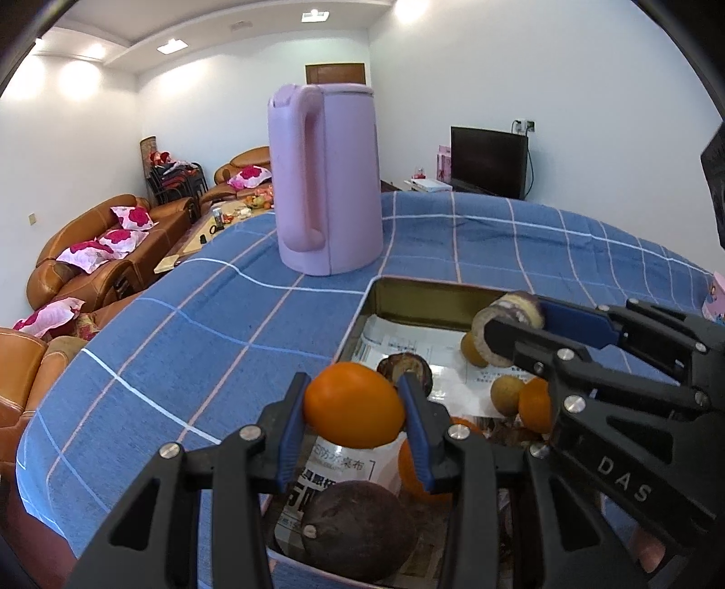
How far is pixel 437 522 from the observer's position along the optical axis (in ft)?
0.352

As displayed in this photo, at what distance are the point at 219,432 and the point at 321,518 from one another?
10.6 centimetres

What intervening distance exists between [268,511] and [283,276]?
0.268 meters

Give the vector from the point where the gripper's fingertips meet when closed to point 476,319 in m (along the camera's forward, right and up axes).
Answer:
(0.001, 0.062, 0.030)

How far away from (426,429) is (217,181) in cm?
395.0

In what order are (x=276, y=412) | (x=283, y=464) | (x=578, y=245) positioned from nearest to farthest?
(x=283, y=464), (x=276, y=412), (x=578, y=245)

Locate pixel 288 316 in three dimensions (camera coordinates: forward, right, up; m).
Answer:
(0.256, -0.062, -0.007)

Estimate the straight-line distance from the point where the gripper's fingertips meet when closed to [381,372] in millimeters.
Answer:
46

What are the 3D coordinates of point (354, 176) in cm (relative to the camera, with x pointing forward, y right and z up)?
(26.6, 0.0, 13.9)

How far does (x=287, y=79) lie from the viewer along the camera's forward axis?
9.389 feet

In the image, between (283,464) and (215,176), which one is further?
(215,176)

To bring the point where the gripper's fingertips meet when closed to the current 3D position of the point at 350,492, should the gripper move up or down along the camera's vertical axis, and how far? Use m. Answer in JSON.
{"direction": "down", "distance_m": 0.039}

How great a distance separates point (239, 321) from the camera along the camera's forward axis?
0.815 ft

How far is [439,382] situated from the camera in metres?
0.185

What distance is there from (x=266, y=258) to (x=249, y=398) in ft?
0.680

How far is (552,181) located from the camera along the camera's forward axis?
1.157m

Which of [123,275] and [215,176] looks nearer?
[123,275]

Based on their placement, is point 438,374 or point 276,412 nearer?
point 276,412

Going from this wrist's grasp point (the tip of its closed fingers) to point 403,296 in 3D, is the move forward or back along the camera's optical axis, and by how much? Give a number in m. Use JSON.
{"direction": "forward", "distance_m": 0.094}

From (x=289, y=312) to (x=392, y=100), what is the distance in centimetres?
370.3

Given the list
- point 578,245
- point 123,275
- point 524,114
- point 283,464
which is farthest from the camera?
point 123,275

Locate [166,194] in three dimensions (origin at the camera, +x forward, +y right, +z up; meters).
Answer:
(2.838, -2.512, 1.544)

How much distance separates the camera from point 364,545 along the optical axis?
0.237 feet

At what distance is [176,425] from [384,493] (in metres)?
0.148

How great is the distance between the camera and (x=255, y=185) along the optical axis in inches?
110.97

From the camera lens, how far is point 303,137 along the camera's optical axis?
7.38 inches

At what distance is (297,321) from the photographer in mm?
251
